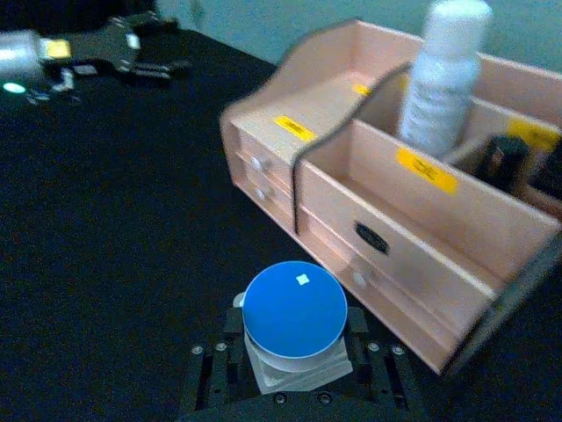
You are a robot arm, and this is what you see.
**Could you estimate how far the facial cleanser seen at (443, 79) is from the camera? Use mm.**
roughly 222 mm

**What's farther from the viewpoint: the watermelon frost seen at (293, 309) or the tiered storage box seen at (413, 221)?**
the tiered storage box

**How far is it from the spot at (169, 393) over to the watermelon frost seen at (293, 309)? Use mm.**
roughly 149 mm

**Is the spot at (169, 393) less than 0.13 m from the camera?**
no

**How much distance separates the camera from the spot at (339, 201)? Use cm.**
roughly 25.5 cm

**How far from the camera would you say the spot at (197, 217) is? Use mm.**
roughly 365 mm

